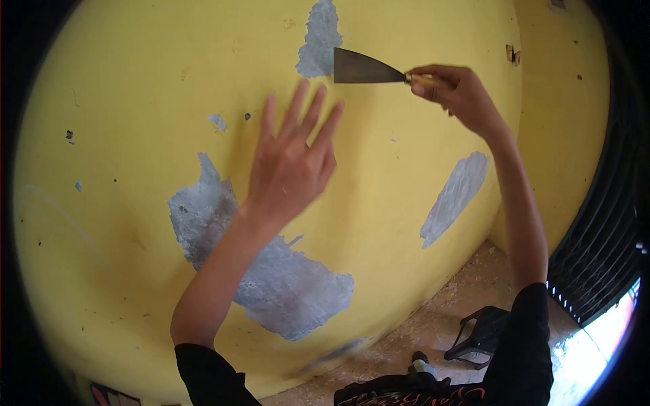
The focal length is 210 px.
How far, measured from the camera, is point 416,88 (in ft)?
0.725

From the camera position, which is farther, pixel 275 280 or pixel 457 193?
pixel 457 193

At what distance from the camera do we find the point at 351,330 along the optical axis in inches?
32.36

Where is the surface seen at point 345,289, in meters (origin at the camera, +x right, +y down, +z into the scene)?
(0.037, 0.269, 0.580)

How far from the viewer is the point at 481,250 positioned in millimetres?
1526

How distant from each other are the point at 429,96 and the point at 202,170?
12.40 inches

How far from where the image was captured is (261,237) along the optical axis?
22.8 centimetres

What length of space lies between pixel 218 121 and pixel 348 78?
0.187 meters

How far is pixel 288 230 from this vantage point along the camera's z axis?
0.368 meters

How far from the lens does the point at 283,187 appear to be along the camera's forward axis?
209 mm

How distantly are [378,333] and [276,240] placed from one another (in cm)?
114.0

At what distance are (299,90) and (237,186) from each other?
16.0 cm

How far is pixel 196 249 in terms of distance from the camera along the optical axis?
288 millimetres

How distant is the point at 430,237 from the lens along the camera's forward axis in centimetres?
73.2

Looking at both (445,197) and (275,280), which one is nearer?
(275,280)

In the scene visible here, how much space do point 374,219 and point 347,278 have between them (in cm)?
19.4

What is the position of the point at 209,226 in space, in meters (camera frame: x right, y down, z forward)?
(-0.195, 0.043, 0.287)

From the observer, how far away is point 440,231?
76.3cm

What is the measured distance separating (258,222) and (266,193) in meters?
0.036

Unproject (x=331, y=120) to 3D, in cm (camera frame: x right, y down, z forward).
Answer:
(-0.1, -8.7, 21.8)
